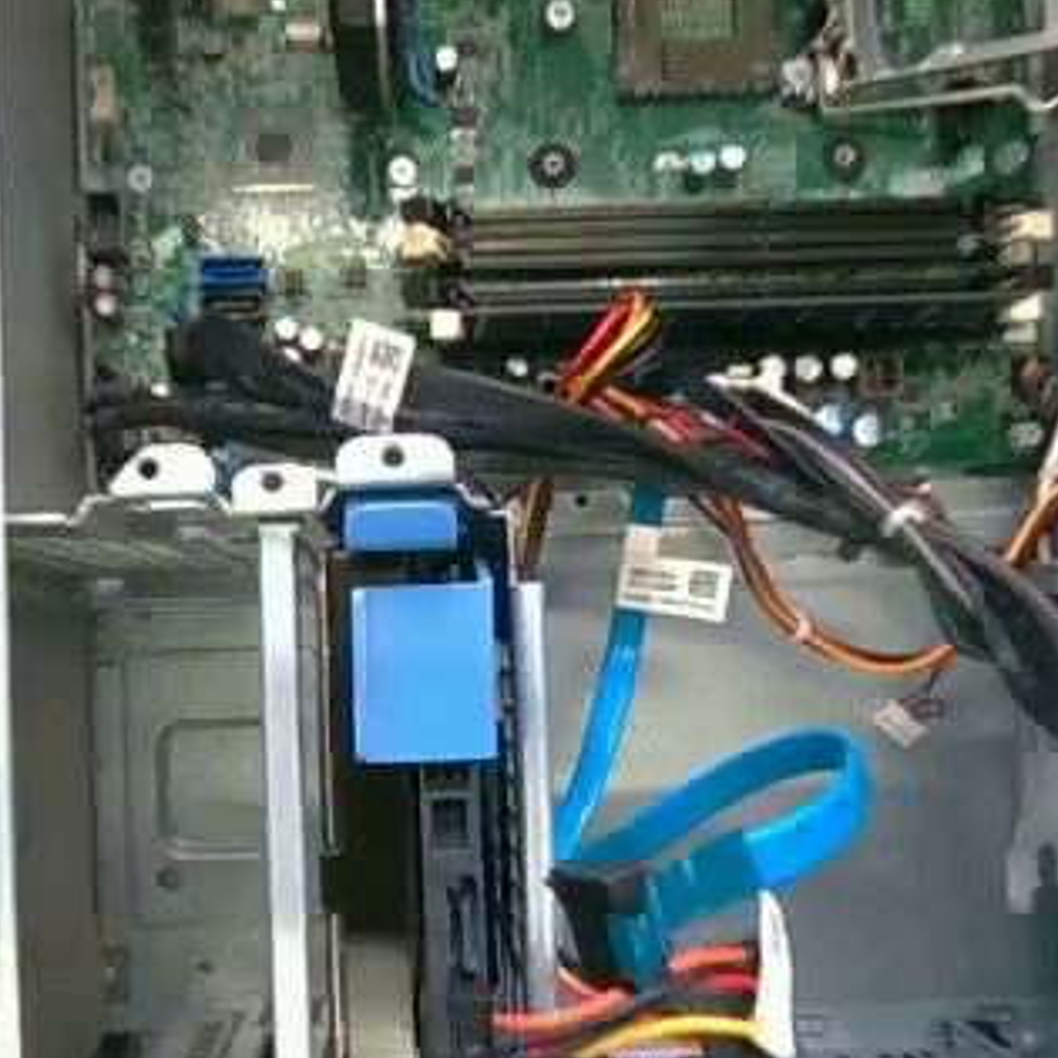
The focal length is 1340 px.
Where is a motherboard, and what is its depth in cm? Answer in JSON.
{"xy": [461, 62], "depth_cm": 34.1}
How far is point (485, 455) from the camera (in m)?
0.274
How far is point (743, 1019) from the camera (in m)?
0.207
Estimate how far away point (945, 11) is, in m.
0.338
